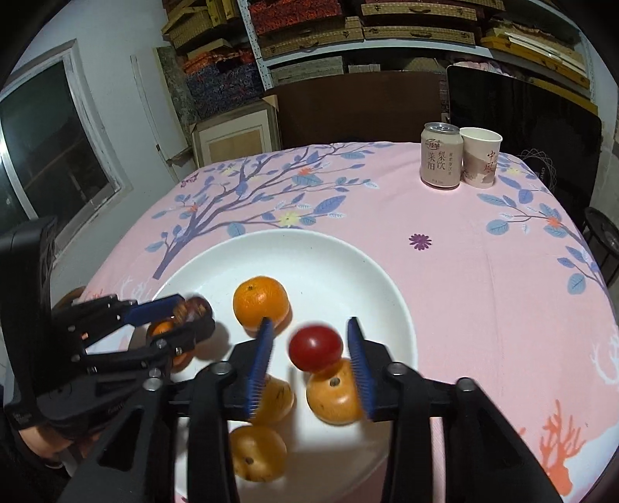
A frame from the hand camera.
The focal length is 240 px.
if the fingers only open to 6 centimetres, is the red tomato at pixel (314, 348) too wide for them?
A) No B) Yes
A
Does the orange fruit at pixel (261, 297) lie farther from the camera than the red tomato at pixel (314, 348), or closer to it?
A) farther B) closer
A
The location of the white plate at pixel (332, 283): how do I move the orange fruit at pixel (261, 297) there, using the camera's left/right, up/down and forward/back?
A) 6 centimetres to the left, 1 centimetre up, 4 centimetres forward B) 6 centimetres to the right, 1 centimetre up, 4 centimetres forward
B
